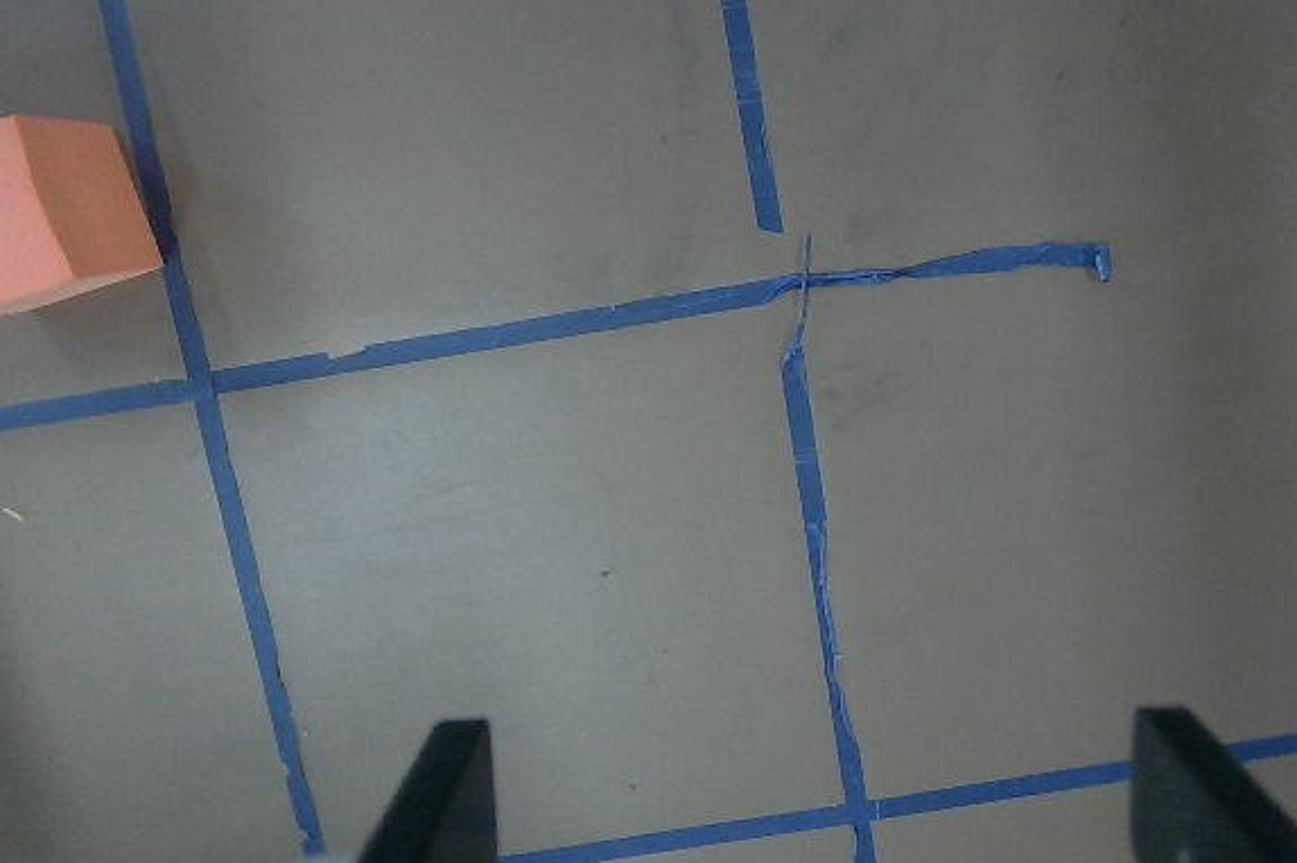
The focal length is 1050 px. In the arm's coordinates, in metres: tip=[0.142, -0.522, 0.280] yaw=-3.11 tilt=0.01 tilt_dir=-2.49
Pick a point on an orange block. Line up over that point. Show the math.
Orange block: at (73, 220)
Going straight down, the gripper lands at: (754, 432)
Offset right in the picture: about -0.248 m
Offset up in the picture: about 0.095 m
Picture right, in the arm's axes = (cos(yaw), sin(yaw)) = (cos(-3.11), sin(-3.11)) = (-1.000, -0.032)
Picture up, in the arm's axes = (-sin(yaw), cos(yaw)) = (0.032, -1.000)
Move = offset right * picture right + offset up * picture up = -0.248 * (-1.000, -0.032) + 0.095 * (0.032, -1.000) = (0.251, -0.087) m
Target = tip + move = (0.142, -0.522) + (0.251, -0.087) = (0.393, -0.609) m
Distance to move = sqrt(0.251^2 + (-0.087)^2) = 0.266 m
Lined up to begin with (within 0.02 m)? 0.266 >= 0.02, so no
